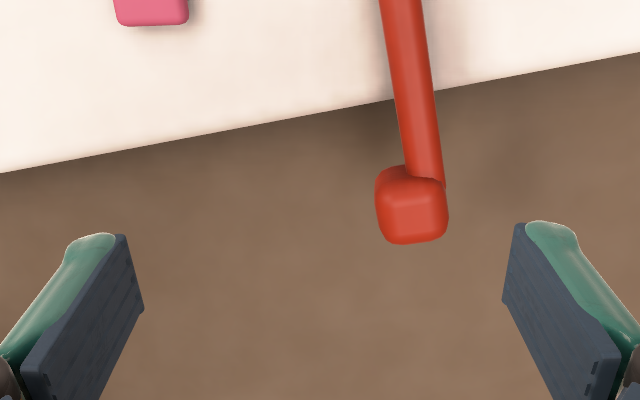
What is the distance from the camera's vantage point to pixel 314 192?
0.391 meters

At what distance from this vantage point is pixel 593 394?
0.095m

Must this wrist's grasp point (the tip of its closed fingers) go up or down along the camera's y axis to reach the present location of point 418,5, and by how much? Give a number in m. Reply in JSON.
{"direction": "up", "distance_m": 0.107}

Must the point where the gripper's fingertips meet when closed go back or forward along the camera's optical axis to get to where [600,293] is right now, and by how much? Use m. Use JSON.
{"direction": "back", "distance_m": 0.032}

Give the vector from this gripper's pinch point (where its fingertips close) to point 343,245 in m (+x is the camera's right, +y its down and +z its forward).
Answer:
(0.018, 0.019, 0.274)

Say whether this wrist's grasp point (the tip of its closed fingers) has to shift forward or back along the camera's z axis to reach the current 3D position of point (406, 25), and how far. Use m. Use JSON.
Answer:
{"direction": "forward", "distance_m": 0.106}

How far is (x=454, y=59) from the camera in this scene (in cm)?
28.0

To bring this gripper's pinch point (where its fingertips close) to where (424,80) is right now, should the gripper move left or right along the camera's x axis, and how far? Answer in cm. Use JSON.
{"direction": "right", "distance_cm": 5.1}

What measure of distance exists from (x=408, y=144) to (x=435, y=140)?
0.54 inches

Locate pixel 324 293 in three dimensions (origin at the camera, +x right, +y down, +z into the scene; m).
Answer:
(0.004, 0.078, 0.432)

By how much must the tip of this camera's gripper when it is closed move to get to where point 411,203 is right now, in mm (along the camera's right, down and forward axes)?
(48, -15, 136)

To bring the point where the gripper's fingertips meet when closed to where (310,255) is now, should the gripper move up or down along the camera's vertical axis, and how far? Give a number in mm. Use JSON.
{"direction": "down", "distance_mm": 27}

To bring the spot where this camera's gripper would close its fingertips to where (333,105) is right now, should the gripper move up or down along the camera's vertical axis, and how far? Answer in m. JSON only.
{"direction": "up", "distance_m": 0.072}

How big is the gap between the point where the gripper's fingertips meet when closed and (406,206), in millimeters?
144

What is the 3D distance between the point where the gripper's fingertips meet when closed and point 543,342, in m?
0.055

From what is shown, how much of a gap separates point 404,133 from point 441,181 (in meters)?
0.034

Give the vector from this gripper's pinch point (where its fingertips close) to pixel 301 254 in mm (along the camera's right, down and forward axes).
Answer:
(-15, 27, 281)

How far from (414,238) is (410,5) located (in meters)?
0.118

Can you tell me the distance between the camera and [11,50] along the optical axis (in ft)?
0.994

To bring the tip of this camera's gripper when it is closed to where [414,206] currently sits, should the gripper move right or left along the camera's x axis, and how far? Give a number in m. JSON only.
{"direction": "right", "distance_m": 0.049}
